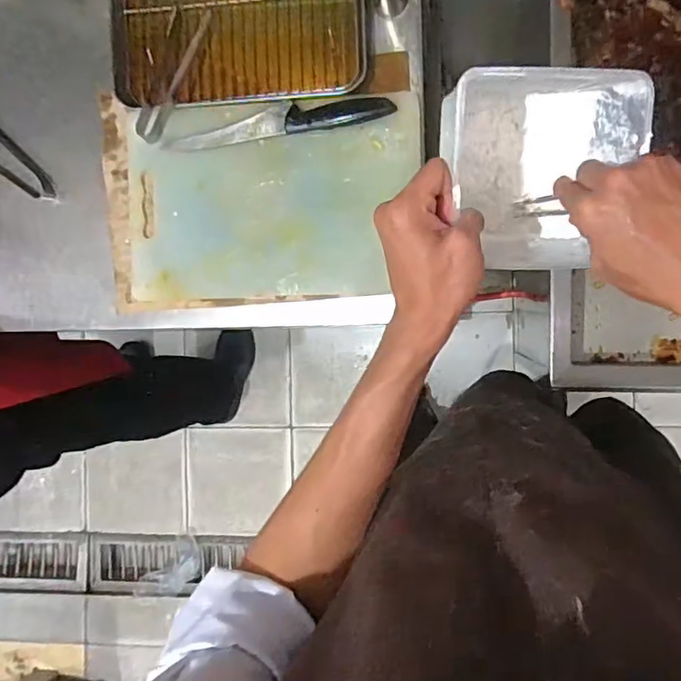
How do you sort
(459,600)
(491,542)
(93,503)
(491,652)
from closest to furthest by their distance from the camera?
(491,652)
(459,600)
(491,542)
(93,503)

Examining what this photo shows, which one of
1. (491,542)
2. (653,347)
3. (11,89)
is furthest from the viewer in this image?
(11,89)

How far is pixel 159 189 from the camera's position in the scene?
0.718 m

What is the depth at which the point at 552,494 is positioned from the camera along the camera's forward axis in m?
0.341

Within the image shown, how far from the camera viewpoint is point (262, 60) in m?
0.684

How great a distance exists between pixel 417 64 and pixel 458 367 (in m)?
0.984

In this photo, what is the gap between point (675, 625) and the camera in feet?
0.759

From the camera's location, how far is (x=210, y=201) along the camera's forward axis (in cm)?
70.0

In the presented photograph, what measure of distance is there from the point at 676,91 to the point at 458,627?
70.2 centimetres

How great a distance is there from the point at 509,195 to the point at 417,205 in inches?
6.81

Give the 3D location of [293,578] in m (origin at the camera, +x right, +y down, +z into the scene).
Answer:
(-0.028, 0.159, 0.389)

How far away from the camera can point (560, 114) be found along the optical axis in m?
0.460

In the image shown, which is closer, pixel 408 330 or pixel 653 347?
pixel 408 330

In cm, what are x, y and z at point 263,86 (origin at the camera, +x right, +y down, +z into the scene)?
(-8.6, -30.3, 68.9)

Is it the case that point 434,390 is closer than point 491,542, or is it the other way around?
point 491,542

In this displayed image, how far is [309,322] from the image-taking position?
791 mm

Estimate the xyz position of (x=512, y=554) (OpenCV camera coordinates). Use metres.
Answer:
(0.097, 0.119, 0.304)

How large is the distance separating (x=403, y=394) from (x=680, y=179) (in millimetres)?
227

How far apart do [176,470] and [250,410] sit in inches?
11.29

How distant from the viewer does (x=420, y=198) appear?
0.370 meters

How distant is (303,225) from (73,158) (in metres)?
0.306

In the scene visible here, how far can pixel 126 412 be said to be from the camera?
121.3cm
